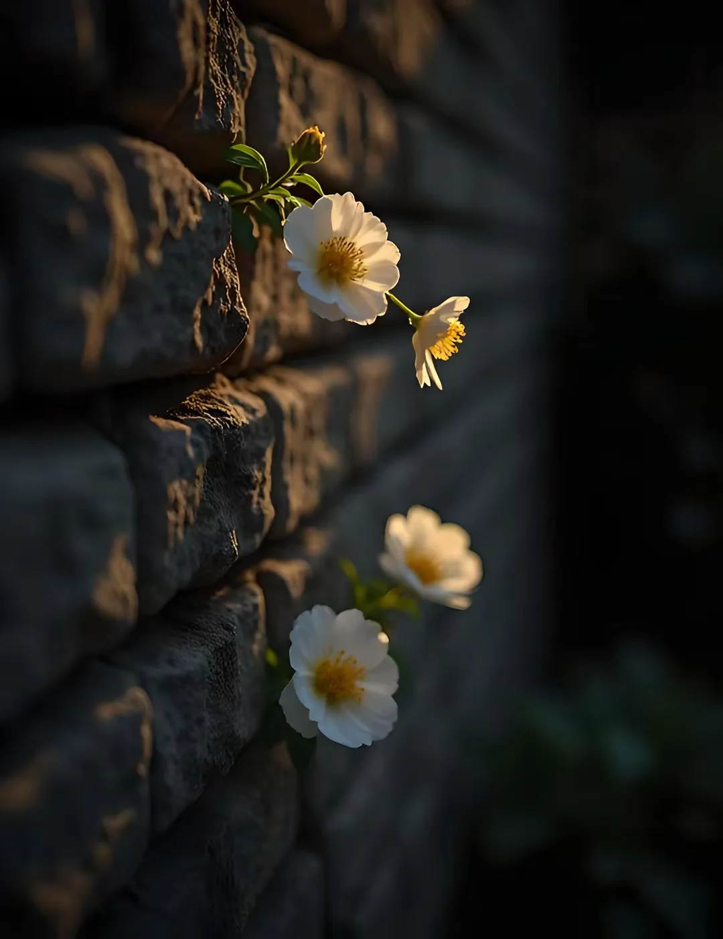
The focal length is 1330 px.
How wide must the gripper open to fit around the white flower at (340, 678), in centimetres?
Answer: 4.6 centimetres
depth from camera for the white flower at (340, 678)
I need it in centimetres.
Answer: 51.9 centimetres
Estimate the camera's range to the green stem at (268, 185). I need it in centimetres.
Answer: 49.4 centimetres
